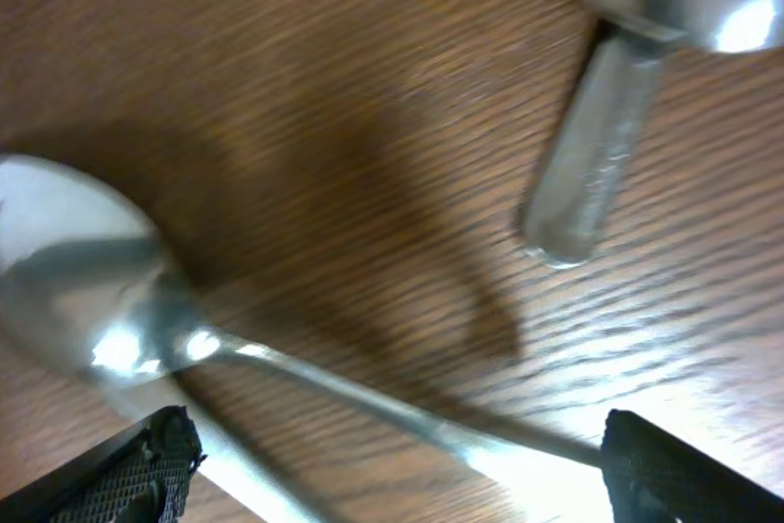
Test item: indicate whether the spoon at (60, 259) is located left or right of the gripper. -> Left
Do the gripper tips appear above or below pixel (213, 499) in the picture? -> Above
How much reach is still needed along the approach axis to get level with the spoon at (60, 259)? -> 0.9 in
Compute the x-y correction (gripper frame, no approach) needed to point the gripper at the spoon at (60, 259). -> Left: 2.9 in and up: 1.1 in
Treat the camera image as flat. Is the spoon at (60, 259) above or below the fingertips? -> Above
